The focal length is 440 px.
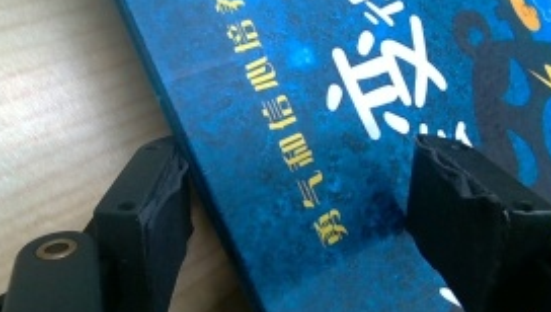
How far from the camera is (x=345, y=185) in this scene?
0.344 feet

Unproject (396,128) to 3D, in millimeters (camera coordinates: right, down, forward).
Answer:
(32, -7, 120)

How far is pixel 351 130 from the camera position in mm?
110

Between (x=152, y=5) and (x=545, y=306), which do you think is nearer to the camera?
(x=545, y=306)

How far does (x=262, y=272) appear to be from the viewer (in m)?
0.09

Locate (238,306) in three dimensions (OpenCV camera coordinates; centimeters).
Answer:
(-1.0, 4.0, 11.5)

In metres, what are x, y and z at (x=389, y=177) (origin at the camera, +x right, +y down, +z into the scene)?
(0.029, 0.006, 0.114)

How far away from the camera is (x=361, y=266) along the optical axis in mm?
102

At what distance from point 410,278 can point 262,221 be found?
0.04 m

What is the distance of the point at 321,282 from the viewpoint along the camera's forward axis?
0.10 meters

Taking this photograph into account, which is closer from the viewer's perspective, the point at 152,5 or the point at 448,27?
the point at 152,5

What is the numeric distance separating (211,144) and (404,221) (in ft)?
0.17

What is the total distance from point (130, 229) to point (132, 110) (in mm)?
54

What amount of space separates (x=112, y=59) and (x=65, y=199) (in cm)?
3.8

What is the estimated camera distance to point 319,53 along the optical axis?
0.362 ft

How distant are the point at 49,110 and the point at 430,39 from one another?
0.11m

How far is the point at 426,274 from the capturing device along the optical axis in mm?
113

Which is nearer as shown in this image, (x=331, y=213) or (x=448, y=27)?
(x=331, y=213)

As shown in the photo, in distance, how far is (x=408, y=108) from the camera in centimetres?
12.5

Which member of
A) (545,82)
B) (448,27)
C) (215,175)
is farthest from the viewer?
(545,82)

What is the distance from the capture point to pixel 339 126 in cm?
10.8

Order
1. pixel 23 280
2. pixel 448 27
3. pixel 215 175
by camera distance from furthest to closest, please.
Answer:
pixel 448 27 > pixel 215 175 > pixel 23 280
